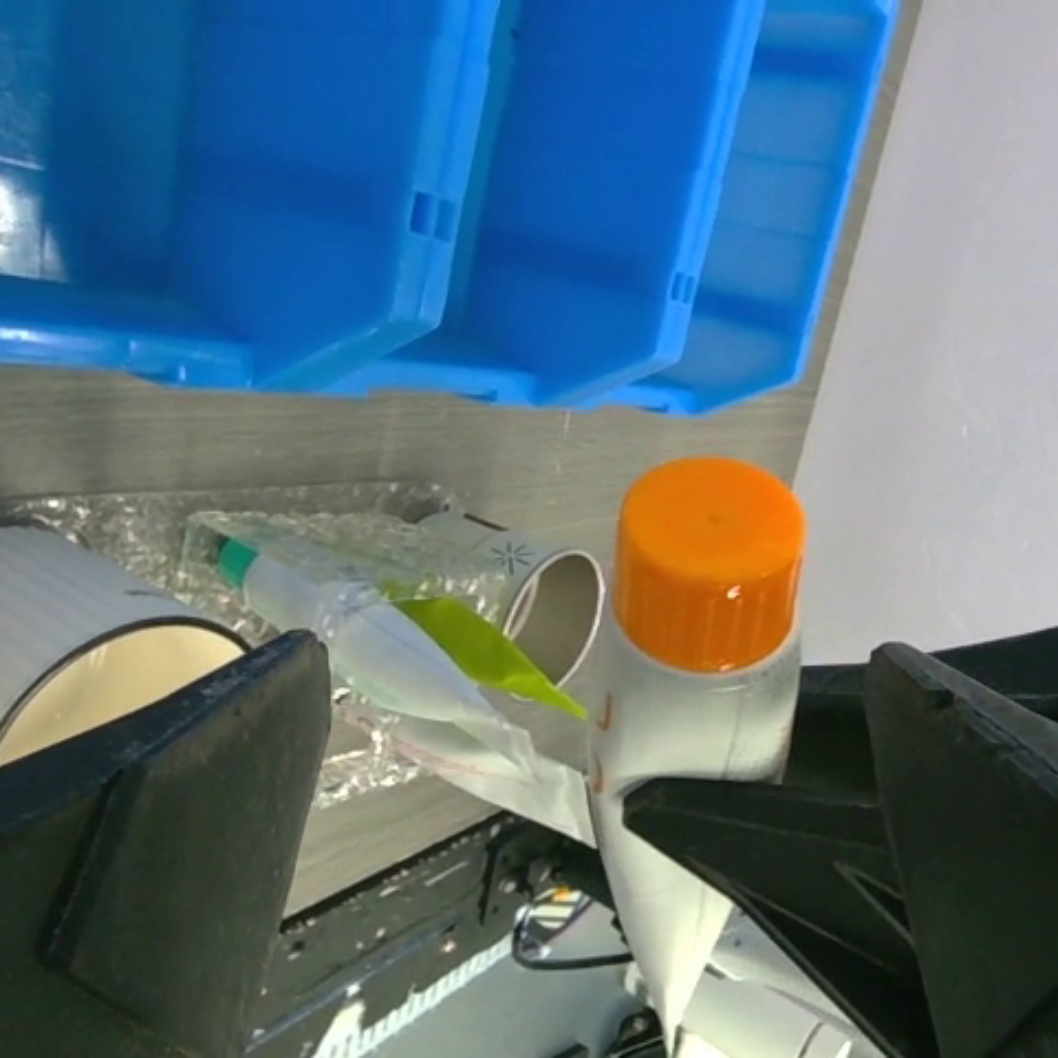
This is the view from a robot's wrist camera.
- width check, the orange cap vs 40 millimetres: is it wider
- no
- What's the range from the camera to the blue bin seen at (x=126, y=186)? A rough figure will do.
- about 311 millimetres
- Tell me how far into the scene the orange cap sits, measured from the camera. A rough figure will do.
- about 131 millimetres
